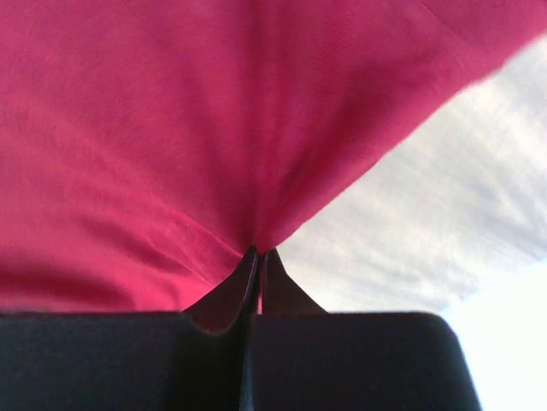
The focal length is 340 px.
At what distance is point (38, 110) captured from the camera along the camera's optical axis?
119 millimetres

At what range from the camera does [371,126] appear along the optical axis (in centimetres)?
13.5

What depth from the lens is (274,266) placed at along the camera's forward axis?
0.378 ft

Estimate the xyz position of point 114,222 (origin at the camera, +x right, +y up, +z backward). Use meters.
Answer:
(-0.073, -0.007, -0.151)

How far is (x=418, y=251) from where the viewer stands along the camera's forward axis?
0.711 feet

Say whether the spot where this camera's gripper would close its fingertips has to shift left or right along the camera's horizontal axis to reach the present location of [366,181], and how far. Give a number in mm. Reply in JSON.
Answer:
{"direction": "right", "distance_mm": 51}

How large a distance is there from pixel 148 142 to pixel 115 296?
99 millimetres

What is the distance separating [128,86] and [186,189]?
0.047m

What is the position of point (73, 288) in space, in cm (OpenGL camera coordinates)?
(-10.8, -4.3, -17.7)

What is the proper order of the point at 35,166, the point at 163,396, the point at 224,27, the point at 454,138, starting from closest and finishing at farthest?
the point at 163,396, the point at 224,27, the point at 35,166, the point at 454,138

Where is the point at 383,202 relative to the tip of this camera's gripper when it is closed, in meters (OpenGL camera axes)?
(0.064, 0.022, -0.031)

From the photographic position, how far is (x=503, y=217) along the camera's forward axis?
0.652ft

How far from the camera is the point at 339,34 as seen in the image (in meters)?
0.115

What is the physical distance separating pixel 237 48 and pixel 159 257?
10.5cm

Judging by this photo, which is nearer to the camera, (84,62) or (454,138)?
(84,62)

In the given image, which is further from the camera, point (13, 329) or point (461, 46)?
point (461, 46)

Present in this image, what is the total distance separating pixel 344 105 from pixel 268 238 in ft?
0.223

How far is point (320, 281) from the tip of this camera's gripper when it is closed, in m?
0.096

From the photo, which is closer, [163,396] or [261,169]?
[163,396]

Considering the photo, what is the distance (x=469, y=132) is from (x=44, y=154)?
18.1cm

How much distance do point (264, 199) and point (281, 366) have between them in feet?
0.396

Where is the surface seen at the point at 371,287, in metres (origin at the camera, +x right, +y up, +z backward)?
(0.070, -0.058, -0.244)

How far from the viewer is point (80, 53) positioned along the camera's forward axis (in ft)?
0.358

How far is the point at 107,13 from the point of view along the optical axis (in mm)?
103

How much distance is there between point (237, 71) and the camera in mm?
119

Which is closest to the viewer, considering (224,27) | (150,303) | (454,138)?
(224,27)

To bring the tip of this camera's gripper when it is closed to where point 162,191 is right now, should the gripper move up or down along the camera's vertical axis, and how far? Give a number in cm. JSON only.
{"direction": "up", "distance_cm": 2.6}
